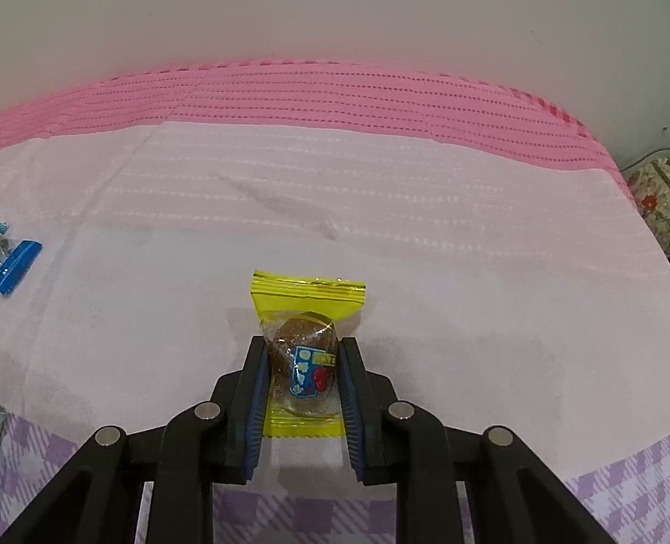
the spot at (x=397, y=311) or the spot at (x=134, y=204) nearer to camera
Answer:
the spot at (x=397, y=311)
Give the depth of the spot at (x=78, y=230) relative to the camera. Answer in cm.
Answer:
15.7 cm
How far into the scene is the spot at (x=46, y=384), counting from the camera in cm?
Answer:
9.9 cm
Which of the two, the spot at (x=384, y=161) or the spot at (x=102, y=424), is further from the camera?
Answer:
the spot at (x=384, y=161)
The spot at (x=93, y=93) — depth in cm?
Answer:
28.7 cm
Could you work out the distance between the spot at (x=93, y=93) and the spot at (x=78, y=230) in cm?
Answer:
27.6 cm
